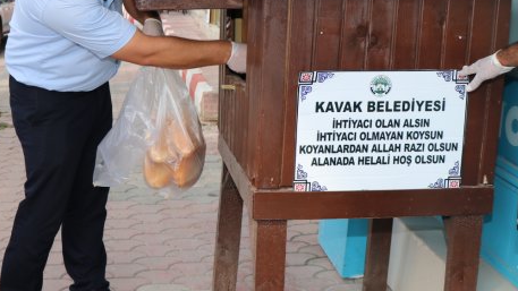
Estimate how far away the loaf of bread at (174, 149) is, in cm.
327.5
